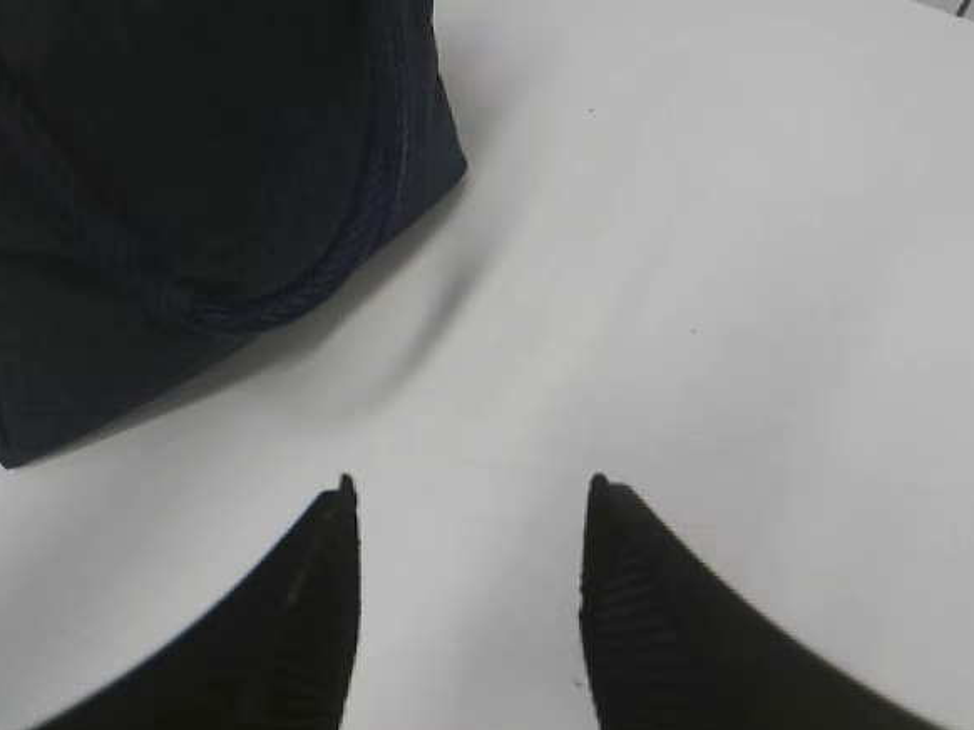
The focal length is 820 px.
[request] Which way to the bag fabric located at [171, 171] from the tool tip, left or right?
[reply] left
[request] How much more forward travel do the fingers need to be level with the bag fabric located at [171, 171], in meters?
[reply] 0.125
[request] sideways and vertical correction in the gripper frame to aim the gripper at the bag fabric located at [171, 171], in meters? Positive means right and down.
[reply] (-0.077, -0.031)
